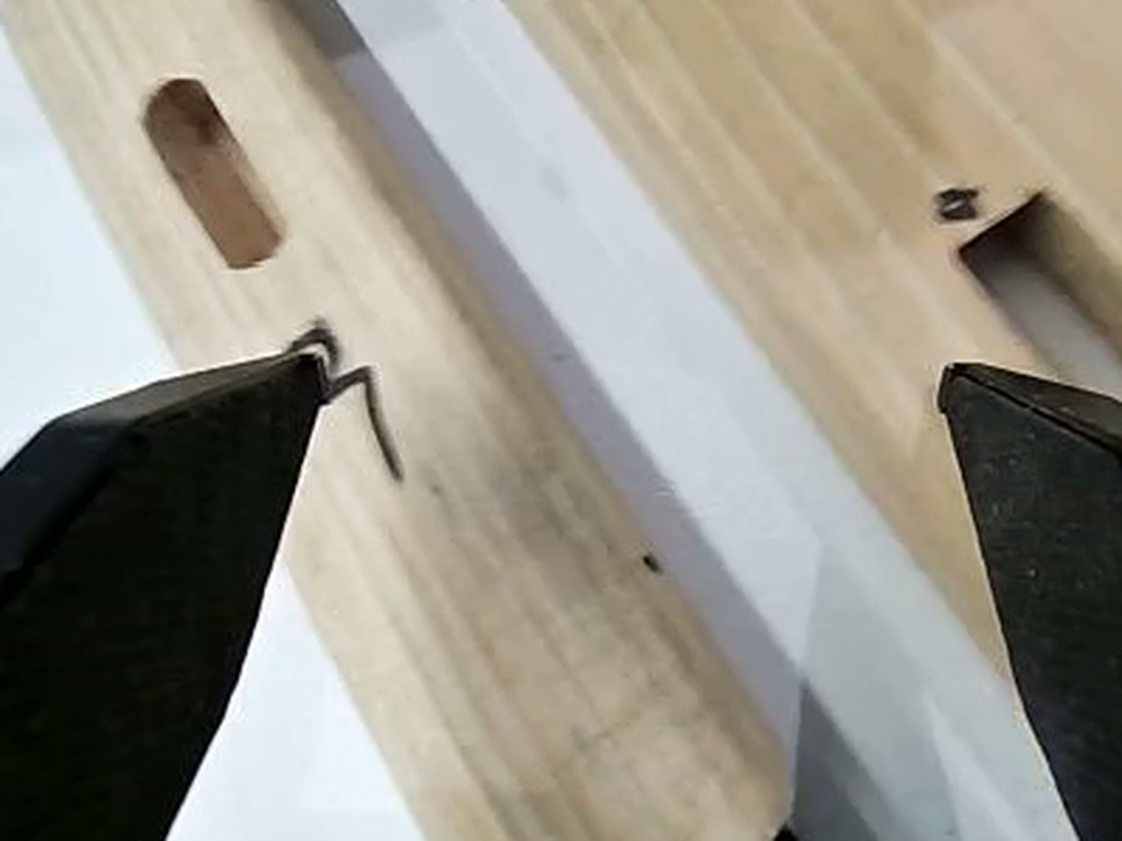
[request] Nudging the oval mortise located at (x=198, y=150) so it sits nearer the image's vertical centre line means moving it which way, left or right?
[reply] Right
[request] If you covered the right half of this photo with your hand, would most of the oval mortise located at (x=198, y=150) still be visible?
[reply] Yes
